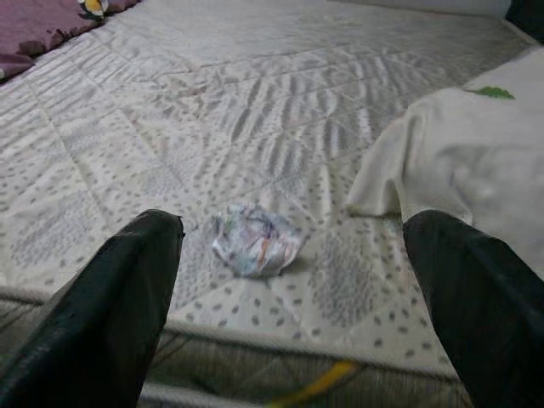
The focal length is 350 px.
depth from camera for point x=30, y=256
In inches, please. ~13.2 inches
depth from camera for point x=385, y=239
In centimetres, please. ~38.0 centimetres
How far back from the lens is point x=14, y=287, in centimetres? ~31.2 centimetres
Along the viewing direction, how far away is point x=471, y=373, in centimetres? ~7.3 centimetres
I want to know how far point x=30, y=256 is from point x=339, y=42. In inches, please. ~32.9 inches
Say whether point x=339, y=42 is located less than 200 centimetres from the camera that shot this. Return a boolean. true
